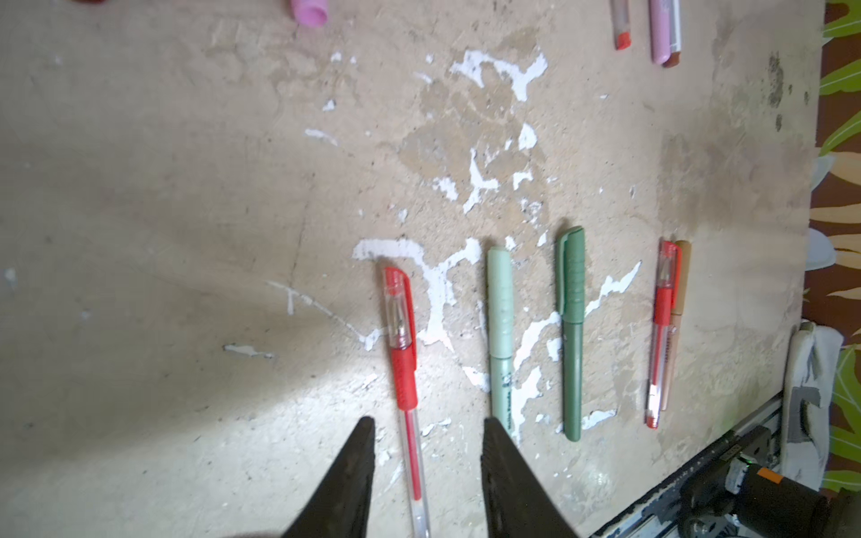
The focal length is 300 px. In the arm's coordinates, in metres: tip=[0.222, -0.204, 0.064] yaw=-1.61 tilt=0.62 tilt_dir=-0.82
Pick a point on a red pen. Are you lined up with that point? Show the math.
Red pen: pixel (405, 381)
Spot straight below the gripper: (371, 374)
Offset right in the picture ≈ 0.013 m
Offset up in the picture ≈ -0.003 m
Picture right, in the arm's axes = (cos(yaw), sin(yaw)) = (cos(-1.61), sin(-1.61)) = (-0.039, -0.999)
Picture up, in the arm's axes = (-sin(yaw), cos(yaw)) = (0.999, -0.039)
Move = offset right · picture right + offset up · picture up = 0.013 · (-0.039, -0.999) + (-0.003) · (0.999, -0.039) = (-0.004, -0.013) m
Goal = tip + move = (0.222, -0.204) + (-0.004, -0.013) = (0.218, -0.217) m
Length of the move = √((-0.004)² + (-0.013)²) = 0.014 m
Lined up (within 0.02 m)? 0.014 < 0.02, so yes
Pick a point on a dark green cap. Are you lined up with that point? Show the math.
Dark green cap: pixel (572, 275)
Spot straight below the gripper: (371, 374)
Offset right in the picture ≈ 0.126 m
Offset up in the picture ≈ 0.041 m
Picture right, in the arm's axes = (cos(yaw), sin(yaw)) = (cos(-1.61), sin(-1.61)) = (-0.039, -0.999)
Picture up, in the arm's axes = (-sin(yaw), cos(yaw)) = (0.999, -0.039)
Move = offset right · picture right + offset up · picture up = 0.126 · (-0.039, -0.999) + 0.041 · (0.999, -0.039) = (0.036, -0.127) m
Goal = tip + move = (0.222, -0.204) + (0.036, -0.127) = (0.258, -0.331) m
Length of the move = √(0.036² + (-0.127)²) = 0.132 m
Lined up (within 0.02 m)? 0.132 ≥ 0.02, so no
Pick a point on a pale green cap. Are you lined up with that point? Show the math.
Pale green cap: pixel (500, 298)
Spot straight below the gripper: (371, 374)
Offset right in the picture ≈ 0.068 m
Offset up in the picture ≈ 0.031 m
Picture right, in the arm's axes = (cos(yaw), sin(yaw)) = (cos(-1.61), sin(-1.61)) = (-0.039, -0.999)
Picture up, in the arm's axes = (-sin(yaw), cos(yaw)) = (0.999, -0.039)
Move = offset right · picture right + offset up · picture up = 0.068 · (-0.039, -0.999) + 0.031 · (0.999, -0.039) = (0.028, -0.069) m
Goal = tip + move = (0.222, -0.204) + (0.028, -0.069) = (0.250, -0.273) m
Length of the move = √(0.028² + (-0.069)²) = 0.074 m
Lined up (within 0.02 m)? 0.074 ≥ 0.02, so no
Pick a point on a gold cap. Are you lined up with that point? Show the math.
Gold cap: pixel (683, 275)
Spot straight below the gripper: (371, 374)
Offset right in the picture ≈ 0.261 m
Offset up in the picture ≈ 0.036 m
Picture right, in the arm's axes = (cos(yaw), sin(yaw)) = (cos(-1.61), sin(-1.61)) = (-0.039, -0.999)
Picture up, in the arm's axes = (-sin(yaw), cos(yaw)) = (0.999, -0.039)
Move = offset right · picture right + offset up · picture up = 0.261 · (-0.039, -0.999) + 0.036 · (0.999, -0.039) = (0.026, -0.262) m
Goal = tip + move = (0.222, -0.204) + (0.026, -0.262) = (0.248, -0.466) m
Length of the move = √(0.026² + (-0.262)²) = 0.263 m
Lined up (within 0.02 m)? 0.263 ≥ 0.02, so no
